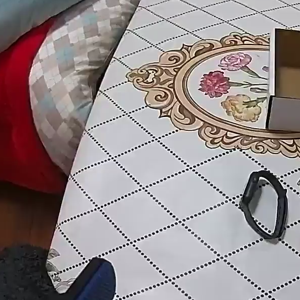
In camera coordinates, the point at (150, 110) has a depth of 42.9 centimeters.
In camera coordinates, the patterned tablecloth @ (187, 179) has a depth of 36.7 centimeters.
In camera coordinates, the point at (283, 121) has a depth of 34.6 centimeters.
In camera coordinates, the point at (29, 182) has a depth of 68.9 centimeters.
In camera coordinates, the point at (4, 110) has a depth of 51.5 centimeters.
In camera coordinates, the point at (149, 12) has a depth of 53.5 centimeters.
